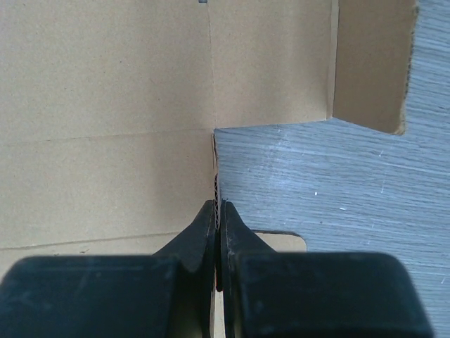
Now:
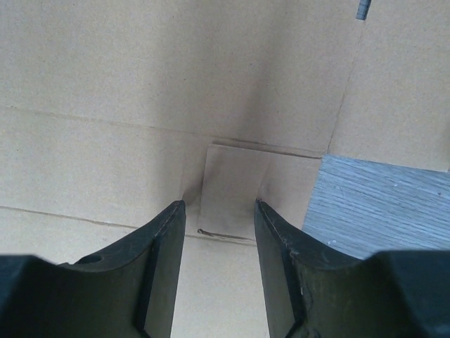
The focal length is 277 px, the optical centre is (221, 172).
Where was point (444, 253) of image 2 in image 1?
on the gripper
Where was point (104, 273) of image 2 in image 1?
on the gripper
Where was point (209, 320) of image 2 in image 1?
out of view
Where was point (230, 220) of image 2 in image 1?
hidden
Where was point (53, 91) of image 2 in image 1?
out of view
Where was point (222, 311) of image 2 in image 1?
out of view
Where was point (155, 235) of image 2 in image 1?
on the gripper
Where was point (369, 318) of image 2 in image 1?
on the gripper
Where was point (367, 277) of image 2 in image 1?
on the gripper
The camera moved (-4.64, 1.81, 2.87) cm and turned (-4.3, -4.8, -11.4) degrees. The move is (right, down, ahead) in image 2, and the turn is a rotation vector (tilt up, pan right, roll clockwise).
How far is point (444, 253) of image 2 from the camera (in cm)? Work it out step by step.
Same point in image 1: it moves with the camera, so can't triangulate
Estimated depth ≈ 3.5 cm
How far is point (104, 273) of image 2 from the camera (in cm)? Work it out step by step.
Same point in image 1: it moves with the camera, so can't triangulate
Estimated depth ≈ 5.0 cm
